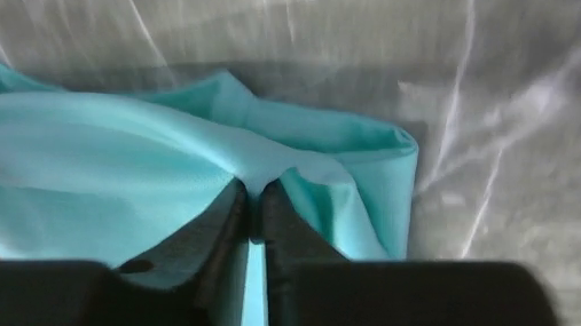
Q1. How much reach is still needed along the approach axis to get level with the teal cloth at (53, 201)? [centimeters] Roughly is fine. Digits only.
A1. 5

